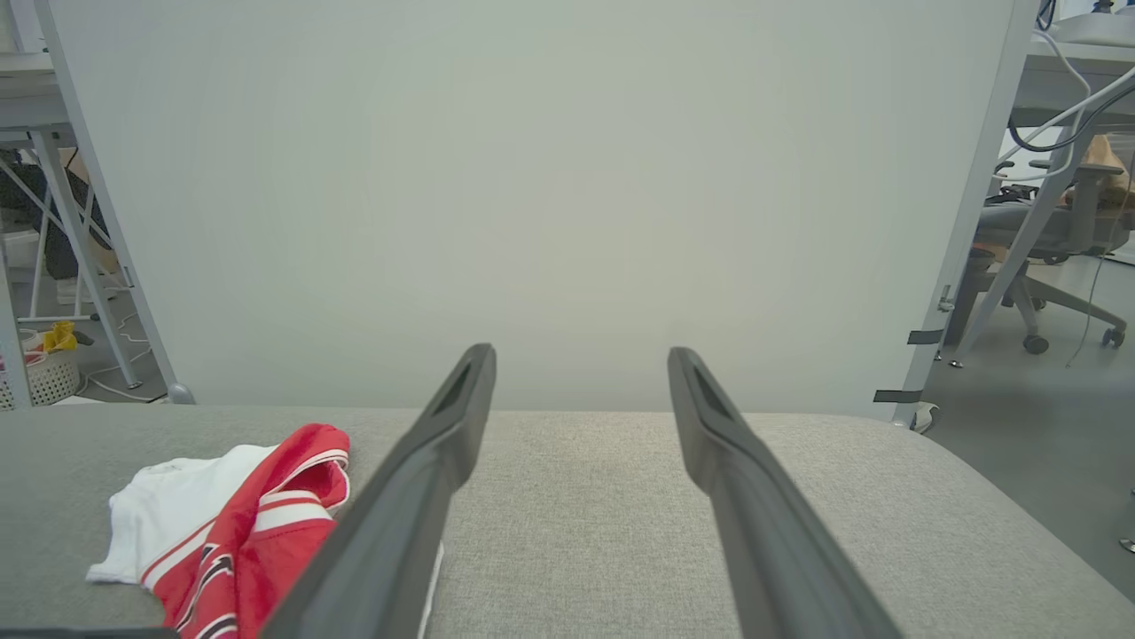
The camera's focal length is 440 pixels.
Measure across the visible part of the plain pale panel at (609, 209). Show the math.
Real size ≈ 116.5 cm
Endpoints: (115, 209), (958, 209)
Apparent size = 958 - 115 = 843 px
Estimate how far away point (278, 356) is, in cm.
69.8
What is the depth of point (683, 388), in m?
0.095
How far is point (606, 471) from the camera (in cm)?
35.6
